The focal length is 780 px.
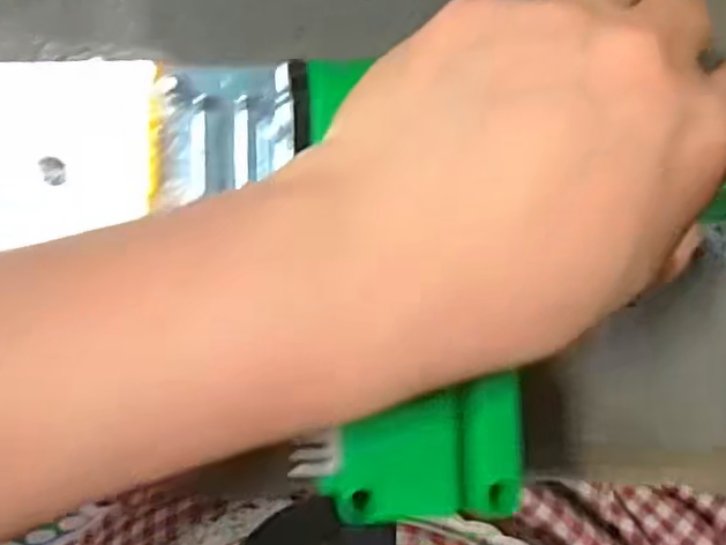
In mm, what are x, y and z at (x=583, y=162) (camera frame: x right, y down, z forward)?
(42, -23, 157)

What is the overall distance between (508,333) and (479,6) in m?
0.073

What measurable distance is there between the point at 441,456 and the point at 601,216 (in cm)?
7.9

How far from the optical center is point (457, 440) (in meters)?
0.205

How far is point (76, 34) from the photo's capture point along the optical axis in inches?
9.01

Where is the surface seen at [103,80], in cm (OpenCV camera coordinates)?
(-7.0, -5.2, 19.9)

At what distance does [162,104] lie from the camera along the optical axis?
20.3 cm

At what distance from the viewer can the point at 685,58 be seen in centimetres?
16.8

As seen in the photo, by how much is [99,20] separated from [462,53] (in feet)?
0.411

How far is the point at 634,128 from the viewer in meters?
0.158

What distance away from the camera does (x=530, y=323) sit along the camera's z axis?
0.160 meters

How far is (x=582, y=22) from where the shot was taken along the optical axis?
6.57 inches

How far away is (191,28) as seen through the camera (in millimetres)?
231

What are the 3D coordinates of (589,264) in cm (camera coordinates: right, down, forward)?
(4.3, -0.3, 16.0)

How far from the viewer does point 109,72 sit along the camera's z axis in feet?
0.654

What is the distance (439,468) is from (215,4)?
148mm

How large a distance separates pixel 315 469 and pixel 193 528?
12.5 centimetres
